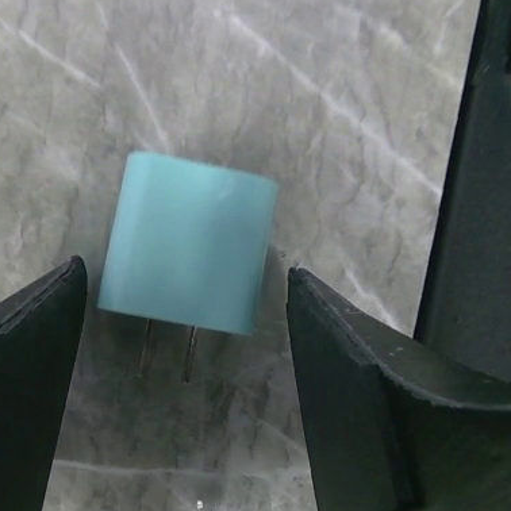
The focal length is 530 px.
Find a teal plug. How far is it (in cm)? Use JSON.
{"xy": [188, 241], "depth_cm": 13.6}
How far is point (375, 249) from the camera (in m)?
0.171
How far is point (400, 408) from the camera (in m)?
0.064
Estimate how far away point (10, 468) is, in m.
0.094
